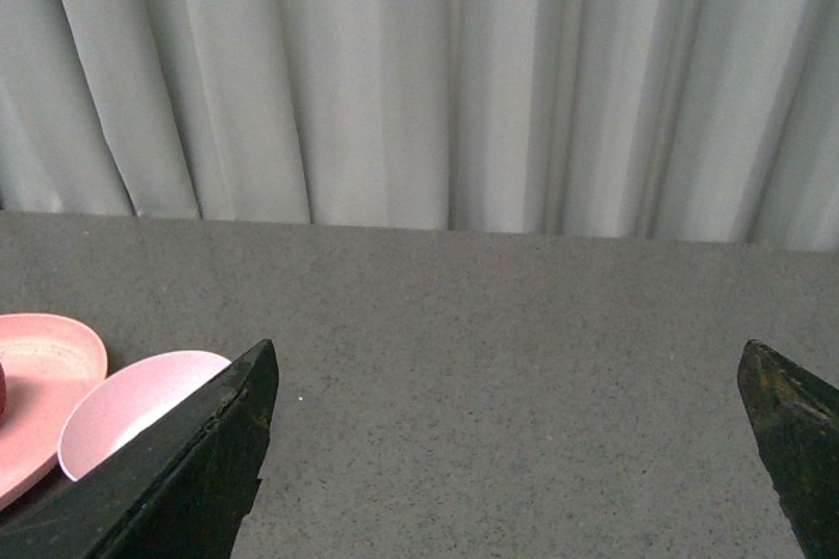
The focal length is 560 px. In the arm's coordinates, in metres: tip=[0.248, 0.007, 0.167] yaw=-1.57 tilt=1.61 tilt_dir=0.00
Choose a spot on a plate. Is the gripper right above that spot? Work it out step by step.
Plate: pixel (145, 390)
Where the gripper would land: below the image
Gap right in the image ≈ -0.250 m
Gap up in the image ≈ 0.245 m
Image right, in the arm's axes = (cos(yaw), sin(yaw)) = (cos(-1.57), sin(-1.57)) = (0.001, -1.000)
Image up, in the arm's axes = (-sin(yaw), cos(yaw)) = (1.000, 0.001)
Move = gap right × image right + gap up × image up = -0.250 × (0.001, -1.000) + 0.245 × (1.000, 0.001) = (0.245, 0.250) m
New position = tip + move = (0.248, 0.007) + (0.245, 0.250) = (0.493, 0.257) m
Length of the move = √(0.245² + 0.250²) = 0.350 m
Lined up (within 0.02 m)? 0.350 ≥ 0.02, so no
